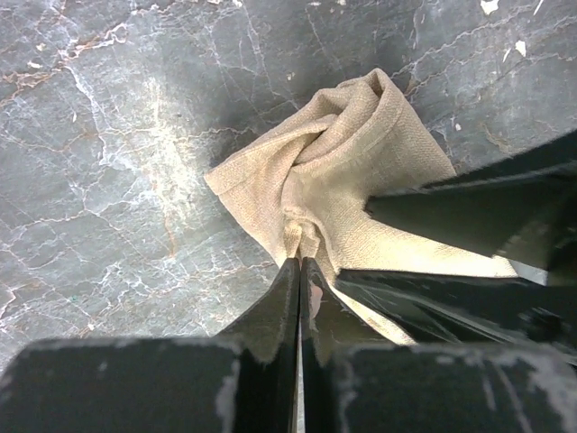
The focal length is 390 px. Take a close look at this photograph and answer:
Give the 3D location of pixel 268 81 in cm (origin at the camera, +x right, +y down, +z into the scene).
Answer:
(-0.8, -5.6, 16.2)

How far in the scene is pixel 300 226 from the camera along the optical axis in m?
0.157

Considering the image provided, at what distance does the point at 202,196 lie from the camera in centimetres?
18.0

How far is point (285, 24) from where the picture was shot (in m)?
0.154

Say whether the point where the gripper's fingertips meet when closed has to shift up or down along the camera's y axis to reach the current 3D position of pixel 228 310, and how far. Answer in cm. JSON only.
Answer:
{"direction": "down", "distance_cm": 3.1}

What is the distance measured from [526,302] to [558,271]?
2.63 inches

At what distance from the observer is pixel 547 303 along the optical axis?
0.091 meters

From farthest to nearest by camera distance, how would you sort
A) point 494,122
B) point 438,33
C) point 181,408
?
point 494,122, point 438,33, point 181,408

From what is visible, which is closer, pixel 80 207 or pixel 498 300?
pixel 498 300

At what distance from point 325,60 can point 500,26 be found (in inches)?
3.08

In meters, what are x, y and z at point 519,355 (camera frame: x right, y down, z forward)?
(0.019, 0.012, 0.032)

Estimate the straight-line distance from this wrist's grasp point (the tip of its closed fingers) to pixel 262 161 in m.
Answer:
0.045

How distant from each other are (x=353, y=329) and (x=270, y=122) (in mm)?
111

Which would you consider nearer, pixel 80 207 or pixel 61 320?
pixel 80 207

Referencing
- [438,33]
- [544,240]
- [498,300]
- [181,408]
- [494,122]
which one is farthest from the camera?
[494,122]

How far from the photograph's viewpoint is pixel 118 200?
0.576 ft

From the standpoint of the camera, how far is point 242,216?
0.548ft

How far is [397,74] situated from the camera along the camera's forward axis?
0.167 m

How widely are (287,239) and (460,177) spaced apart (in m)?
0.070

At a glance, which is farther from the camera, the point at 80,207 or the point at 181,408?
the point at 80,207

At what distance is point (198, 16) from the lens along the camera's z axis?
14.9 cm

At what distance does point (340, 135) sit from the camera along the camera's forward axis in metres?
0.150

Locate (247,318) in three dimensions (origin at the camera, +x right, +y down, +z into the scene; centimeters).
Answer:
(-0.9, 2.3, 8.9)

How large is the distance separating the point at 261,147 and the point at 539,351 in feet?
0.437

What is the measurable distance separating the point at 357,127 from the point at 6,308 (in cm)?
18.4

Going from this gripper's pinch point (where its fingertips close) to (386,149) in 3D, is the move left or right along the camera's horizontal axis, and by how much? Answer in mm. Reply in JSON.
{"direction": "right", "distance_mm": 34}

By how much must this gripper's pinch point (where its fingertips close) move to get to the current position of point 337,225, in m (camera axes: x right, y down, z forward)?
(0.017, -0.015, 0.019)
